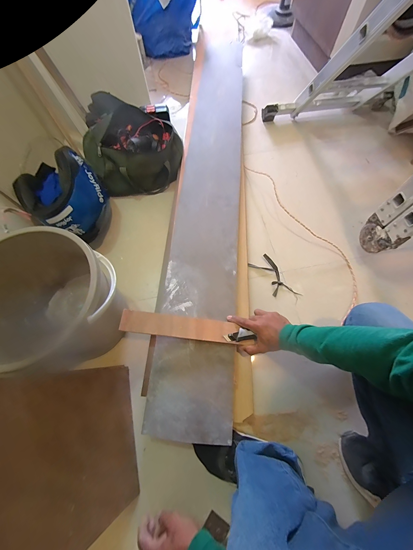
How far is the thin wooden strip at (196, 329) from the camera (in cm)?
57.3
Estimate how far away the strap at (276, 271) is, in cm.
74.4
